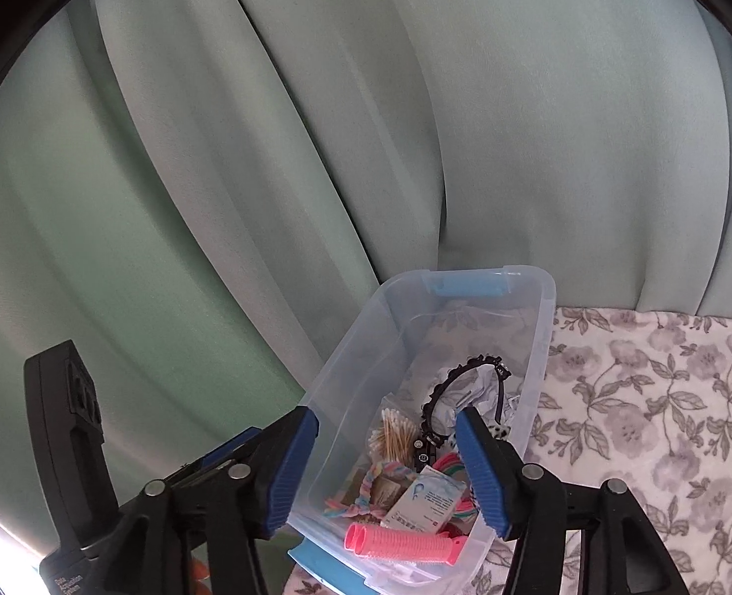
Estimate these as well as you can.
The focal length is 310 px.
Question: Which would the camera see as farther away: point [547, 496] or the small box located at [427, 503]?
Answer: When point [547, 496] and the small box located at [427, 503] are compared by camera distance, the farther is the small box located at [427, 503].

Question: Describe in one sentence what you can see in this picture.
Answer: A clear plastic bin holding cotton swabs, a black headband, a pink cylinder and other small items sits on a floral cloth in front of grey-green curtains, with my black gripper in the foreground.

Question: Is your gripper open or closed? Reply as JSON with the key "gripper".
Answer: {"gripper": "open"}

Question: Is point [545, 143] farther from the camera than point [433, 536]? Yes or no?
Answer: yes

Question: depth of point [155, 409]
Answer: Point [155, 409] is at a depth of 28.1 centimeters.

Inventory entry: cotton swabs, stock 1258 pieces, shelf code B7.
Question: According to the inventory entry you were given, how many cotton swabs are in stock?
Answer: The entry lists 1258 pieces in stock.

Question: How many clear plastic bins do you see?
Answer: One bin

